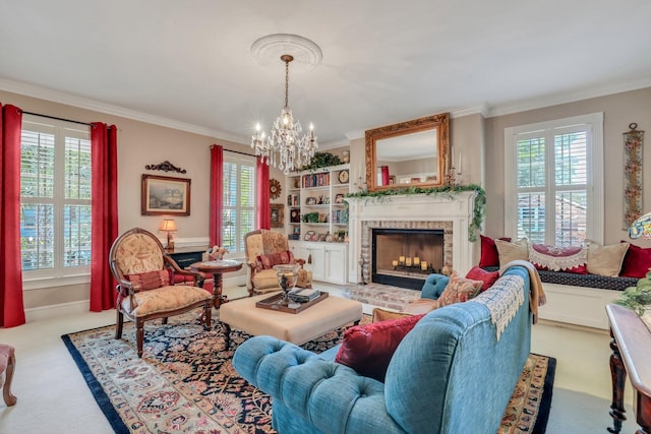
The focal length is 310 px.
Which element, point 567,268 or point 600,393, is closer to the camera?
point 600,393

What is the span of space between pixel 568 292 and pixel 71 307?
6219mm

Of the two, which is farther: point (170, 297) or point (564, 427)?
point (170, 297)

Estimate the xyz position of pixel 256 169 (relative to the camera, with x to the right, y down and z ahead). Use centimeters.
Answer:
(-139, -97, 632)

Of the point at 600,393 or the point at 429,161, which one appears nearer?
the point at 600,393

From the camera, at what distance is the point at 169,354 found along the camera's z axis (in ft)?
9.41

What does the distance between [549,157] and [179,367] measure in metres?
4.99

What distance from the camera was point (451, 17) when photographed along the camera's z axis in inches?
97.4

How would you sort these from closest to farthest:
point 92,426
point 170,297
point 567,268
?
1. point 92,426
2. point 170,297
3. point 567,268

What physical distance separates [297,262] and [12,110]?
12.7ft

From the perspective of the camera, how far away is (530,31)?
2.65 meters

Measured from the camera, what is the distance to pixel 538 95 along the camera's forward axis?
402 cm

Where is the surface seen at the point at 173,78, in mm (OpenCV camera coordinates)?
(-1730, -1574, 3545)

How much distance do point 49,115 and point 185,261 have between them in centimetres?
256

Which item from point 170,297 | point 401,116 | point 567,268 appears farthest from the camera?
point 401,116

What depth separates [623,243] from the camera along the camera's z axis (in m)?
3.56

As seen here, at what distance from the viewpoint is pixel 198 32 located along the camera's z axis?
8.73 ft

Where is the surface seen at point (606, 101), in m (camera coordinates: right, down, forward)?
(3.46, -1.43, 3.83)

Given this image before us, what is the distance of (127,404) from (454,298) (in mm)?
2316

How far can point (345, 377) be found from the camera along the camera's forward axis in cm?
121

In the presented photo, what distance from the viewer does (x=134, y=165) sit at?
185 inches

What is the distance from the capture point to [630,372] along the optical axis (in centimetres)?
100

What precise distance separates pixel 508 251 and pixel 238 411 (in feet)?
11.7
